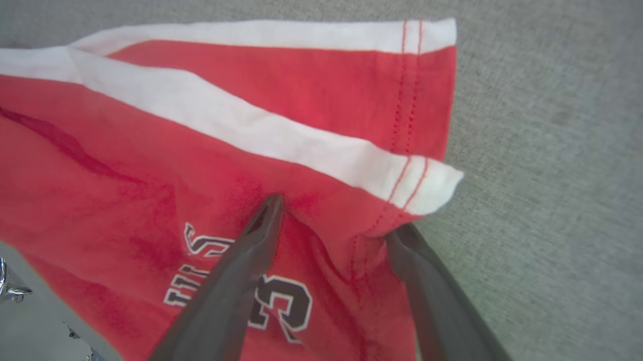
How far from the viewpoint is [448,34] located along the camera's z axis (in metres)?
0.089

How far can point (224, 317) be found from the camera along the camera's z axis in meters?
0.060

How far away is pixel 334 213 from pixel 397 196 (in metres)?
0.023

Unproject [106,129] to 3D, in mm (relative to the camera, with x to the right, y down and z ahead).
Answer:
(-98, -22, 110)

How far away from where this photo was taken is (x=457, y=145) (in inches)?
3.52

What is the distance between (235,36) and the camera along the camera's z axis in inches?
4.18

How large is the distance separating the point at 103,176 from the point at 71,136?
1.06 inches

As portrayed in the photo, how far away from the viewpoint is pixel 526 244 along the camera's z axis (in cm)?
8.4

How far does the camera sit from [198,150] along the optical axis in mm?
102

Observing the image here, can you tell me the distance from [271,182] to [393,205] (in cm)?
4.8

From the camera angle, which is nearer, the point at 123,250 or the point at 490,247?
the point at 490,247

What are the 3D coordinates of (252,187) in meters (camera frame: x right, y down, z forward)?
(-0.028, 0.004, 0.101)

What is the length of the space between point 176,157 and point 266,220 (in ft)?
0.171

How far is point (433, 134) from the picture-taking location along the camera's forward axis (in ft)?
0.291

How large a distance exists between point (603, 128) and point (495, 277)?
2.42 inches

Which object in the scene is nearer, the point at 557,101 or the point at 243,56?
the point at 557,101

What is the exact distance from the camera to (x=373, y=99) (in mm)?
91

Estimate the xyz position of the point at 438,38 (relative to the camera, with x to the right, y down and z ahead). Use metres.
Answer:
(0.042, -0.051, 0.089)

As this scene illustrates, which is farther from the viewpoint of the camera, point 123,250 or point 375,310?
point 123,250

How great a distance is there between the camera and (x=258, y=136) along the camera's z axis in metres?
0.099
